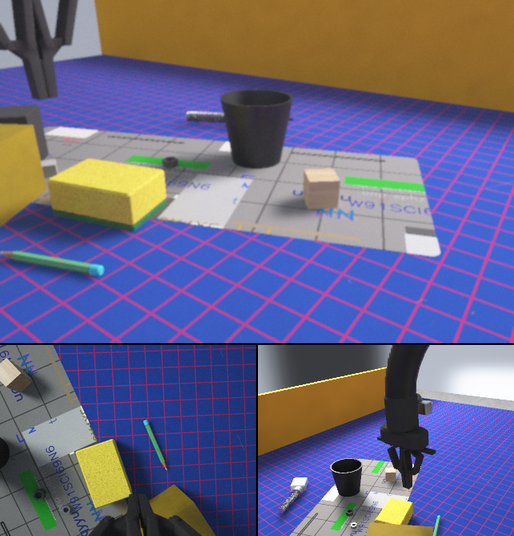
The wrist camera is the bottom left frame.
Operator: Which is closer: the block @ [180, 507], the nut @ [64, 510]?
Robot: The block
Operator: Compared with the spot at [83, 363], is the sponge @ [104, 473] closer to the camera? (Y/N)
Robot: Y
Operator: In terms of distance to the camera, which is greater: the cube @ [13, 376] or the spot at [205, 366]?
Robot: The spot at [205, 366]
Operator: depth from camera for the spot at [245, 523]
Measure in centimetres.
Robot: 25.8cm
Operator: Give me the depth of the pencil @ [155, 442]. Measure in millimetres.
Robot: 242mm
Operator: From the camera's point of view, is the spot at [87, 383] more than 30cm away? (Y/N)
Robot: N
